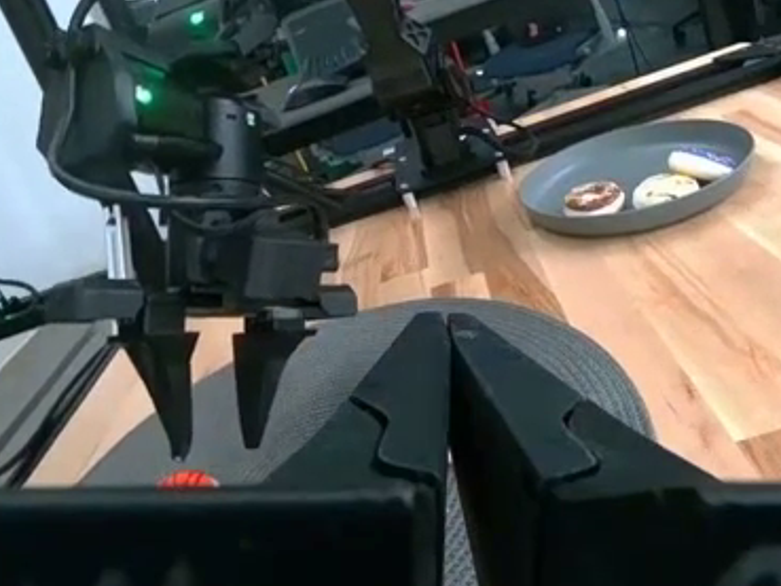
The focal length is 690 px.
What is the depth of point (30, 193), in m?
3.15
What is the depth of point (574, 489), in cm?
5.7
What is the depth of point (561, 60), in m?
3.18
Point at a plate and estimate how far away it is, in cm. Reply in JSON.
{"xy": [621, 157], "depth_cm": 64.8}
